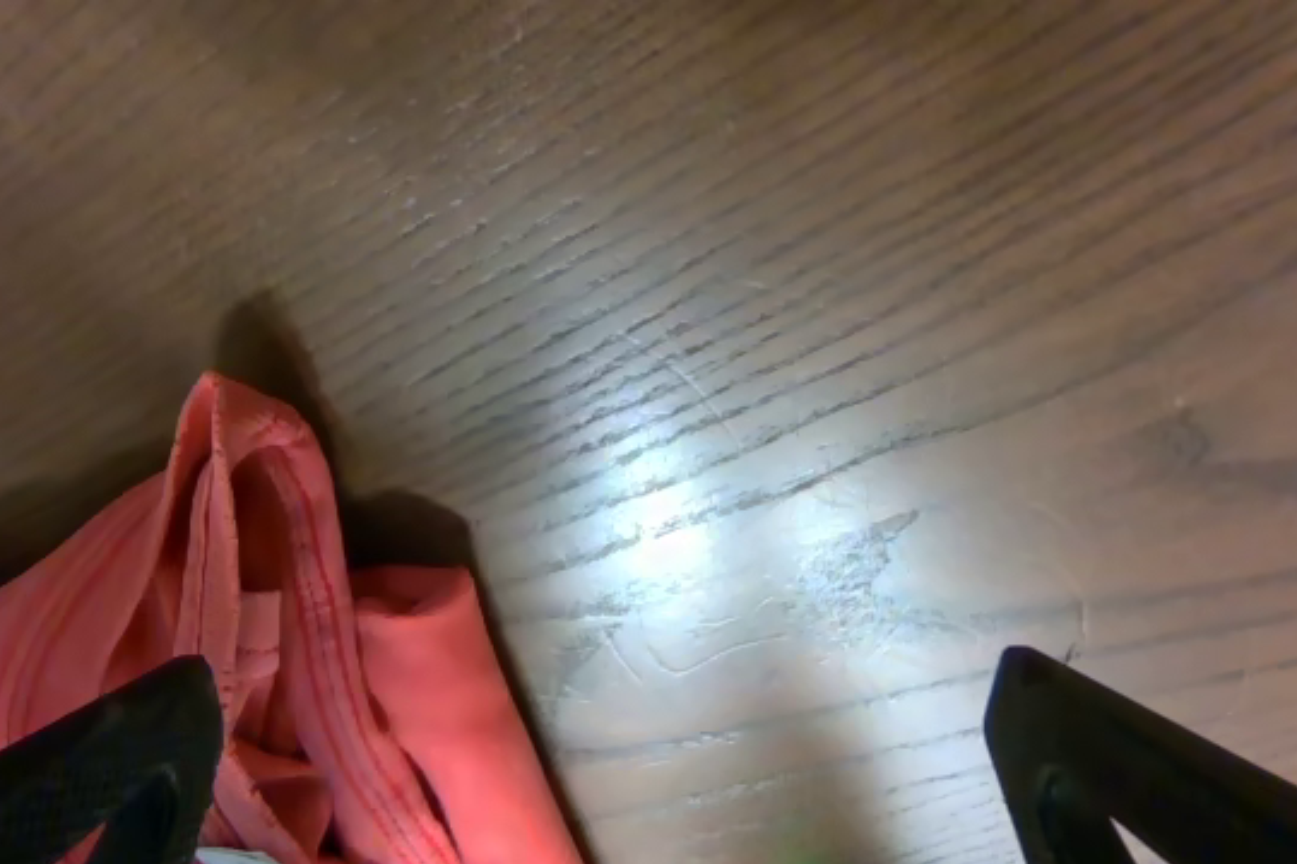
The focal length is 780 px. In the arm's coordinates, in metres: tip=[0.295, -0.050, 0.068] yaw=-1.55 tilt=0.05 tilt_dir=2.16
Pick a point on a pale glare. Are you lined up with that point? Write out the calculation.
Pale glare: at (674, 542)
Spot straight below the gripper: (613, 424)
Offset right in the picture: about 0.014 m
Offset up in the picture: about -0.031 m
Picture right, in the arm's axes = (cos(yaw), sin(yaw)) = (cos(-1.55), sin(-1.55)) = (0.021, -1.000)
Picture up, in the arm's axes = (-sin(yaw), cos(yaw)) = (1.000, 0.021)
Move = offset right * picture right + offset up * picture up = 0.014 * (0.021, -1.000) + (-0.031) * (1.000, 0.021) = (-0.031, -0.015) m
New position = tip + move = (0.295, -0.050) + (-0.031, -0.015) = (0.264, -0.065) m
Length of the move = sqrt((-0.031)^2 + (-0.015)^2) = 0.034 m
Lined up (within 0.02 m)? 0.034 >= 0.02, so no
